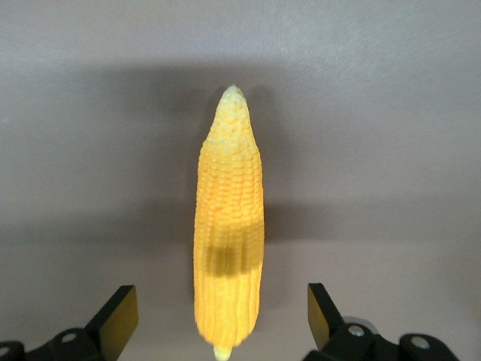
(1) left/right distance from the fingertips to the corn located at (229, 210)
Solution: Close to 3 mm right.
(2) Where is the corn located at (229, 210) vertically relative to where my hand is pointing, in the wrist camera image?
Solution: The corn located at (229, 210) is 41 mm up.
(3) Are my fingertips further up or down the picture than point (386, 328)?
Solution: The fingertips are further up in the picture.
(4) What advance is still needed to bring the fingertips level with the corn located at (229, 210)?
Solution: Approximately 15 mm.
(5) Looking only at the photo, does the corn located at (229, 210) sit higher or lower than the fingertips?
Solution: The corn located at (229, 210) is higher in the photo.
